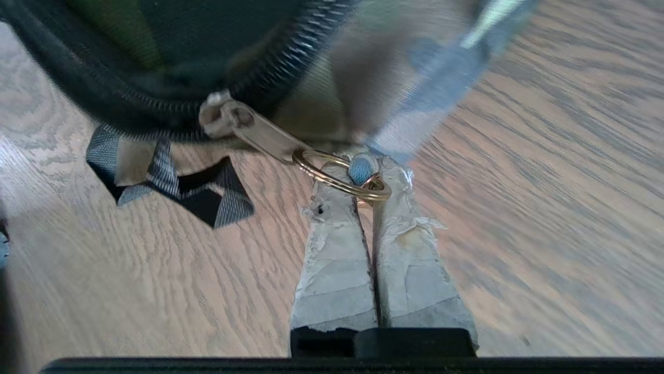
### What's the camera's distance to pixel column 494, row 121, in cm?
20 centimetres

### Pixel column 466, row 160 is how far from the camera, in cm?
21 centimetres

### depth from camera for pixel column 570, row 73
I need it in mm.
187 millimetres

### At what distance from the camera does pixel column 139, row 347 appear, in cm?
33 centimetres

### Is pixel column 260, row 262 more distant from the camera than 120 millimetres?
Yes

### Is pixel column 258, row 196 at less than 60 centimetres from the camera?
Yes

